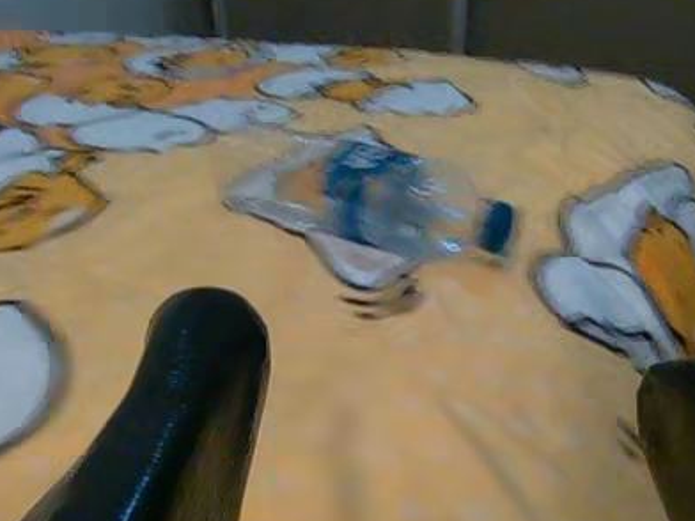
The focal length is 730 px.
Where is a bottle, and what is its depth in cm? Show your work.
Location: (408, 206)
Opposite edges: (327, 180), (510, 239)
Span in pixels = sqrt((510 - 327)^2 + (239 - 180)^2) = 192 px
Physical span: about 11.3 cm
Depth = focal length * physical span / span in pixels = 730 * 11.3 / 192 = 43.0 cm
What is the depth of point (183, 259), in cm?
41.9
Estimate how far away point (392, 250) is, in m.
0.422
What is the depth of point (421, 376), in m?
0.327
